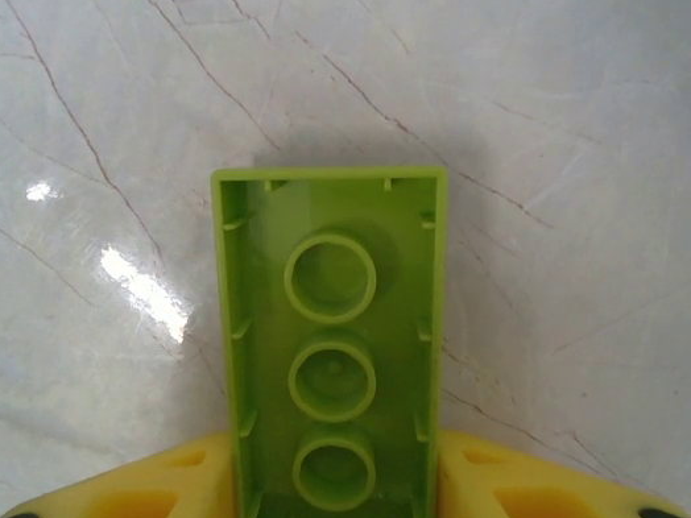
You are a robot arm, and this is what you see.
> Camera-to-lime green brick seen at [332, 353] range? No need to be exact. Reply in plain English.
That's 8 cm.
> Could you estimate how far the table seen at [596, 103] is from the camera? No need to be exact. Reply in plain English.
Around 8 cm.
> how far is it the lime green brick seen at [332, 353] to the table seen at [596, 103]
No need to be exact. Reply in plain English.
About 6 cm apart.
